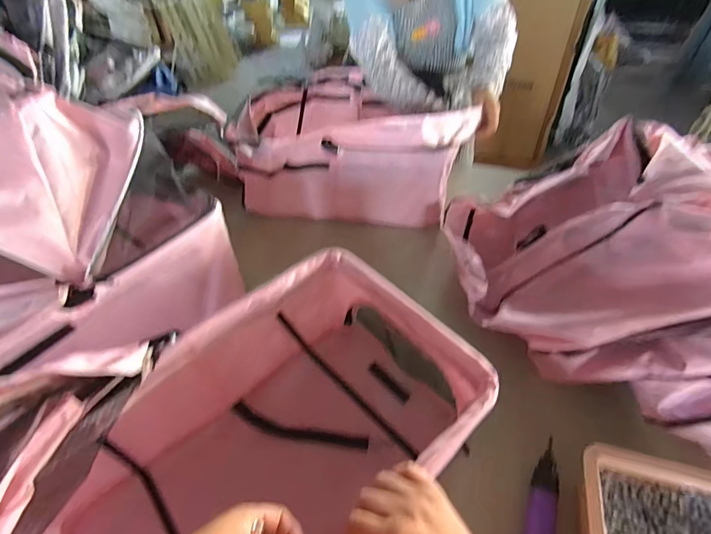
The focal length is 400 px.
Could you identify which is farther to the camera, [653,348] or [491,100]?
[491,100]

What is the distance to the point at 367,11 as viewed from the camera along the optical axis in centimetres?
102.0

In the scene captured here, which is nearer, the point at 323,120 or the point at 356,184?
the point at 356,184

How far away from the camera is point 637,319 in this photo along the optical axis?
591 mm

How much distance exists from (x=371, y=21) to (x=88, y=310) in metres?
0.912

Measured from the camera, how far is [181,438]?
0.638m

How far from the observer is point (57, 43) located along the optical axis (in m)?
1.208

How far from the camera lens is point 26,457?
1.330 ft

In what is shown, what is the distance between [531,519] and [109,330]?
0.691 meters

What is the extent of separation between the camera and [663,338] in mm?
594

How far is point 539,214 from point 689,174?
27.9 centimetres

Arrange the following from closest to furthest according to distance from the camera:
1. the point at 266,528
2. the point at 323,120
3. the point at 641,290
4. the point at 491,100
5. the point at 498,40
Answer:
the point at 266,528, the point at 641,290, the point at 491,100, the point at 498,40, the point at 323,120

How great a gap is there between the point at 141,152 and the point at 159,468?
1.650 feet

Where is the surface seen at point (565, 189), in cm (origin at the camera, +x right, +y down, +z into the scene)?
(45.8, -16.9, 86.4)

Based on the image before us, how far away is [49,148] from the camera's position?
587mm

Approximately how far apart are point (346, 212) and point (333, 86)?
39.8cm

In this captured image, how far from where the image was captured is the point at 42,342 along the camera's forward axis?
22.57 inches

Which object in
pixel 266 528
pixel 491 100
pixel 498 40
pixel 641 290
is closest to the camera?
pixel 266 528

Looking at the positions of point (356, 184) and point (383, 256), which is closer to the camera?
point (356, 184)

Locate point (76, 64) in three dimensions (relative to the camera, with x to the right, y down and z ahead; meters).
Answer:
(-0.870, -0.631, 1.237)

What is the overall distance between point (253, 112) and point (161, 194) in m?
0.503

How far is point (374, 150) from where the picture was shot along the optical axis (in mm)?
883

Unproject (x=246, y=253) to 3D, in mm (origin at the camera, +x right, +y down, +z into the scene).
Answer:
(-311, -38, 1130)
